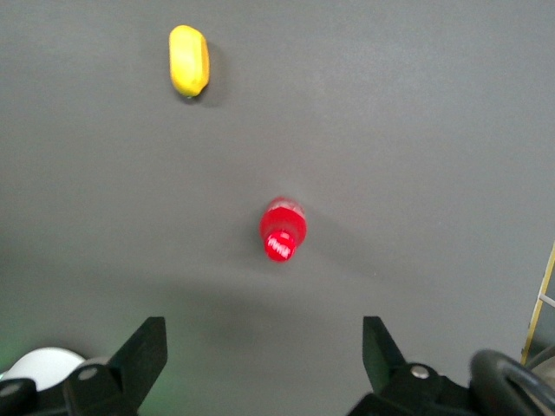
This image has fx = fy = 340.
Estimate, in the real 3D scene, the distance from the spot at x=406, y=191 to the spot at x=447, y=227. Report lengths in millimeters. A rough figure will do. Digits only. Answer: 80
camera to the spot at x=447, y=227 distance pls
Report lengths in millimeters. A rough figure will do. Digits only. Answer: 469
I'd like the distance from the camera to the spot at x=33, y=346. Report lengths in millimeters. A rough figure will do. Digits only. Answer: 499
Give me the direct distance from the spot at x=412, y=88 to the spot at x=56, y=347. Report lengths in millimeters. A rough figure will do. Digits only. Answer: 635
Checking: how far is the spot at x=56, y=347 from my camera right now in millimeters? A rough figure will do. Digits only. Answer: 498
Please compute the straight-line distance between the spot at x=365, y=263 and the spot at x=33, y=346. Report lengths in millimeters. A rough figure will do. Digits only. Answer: 511
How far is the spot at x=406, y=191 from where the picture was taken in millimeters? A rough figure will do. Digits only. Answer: 463
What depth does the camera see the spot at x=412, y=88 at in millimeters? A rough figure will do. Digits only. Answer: 445
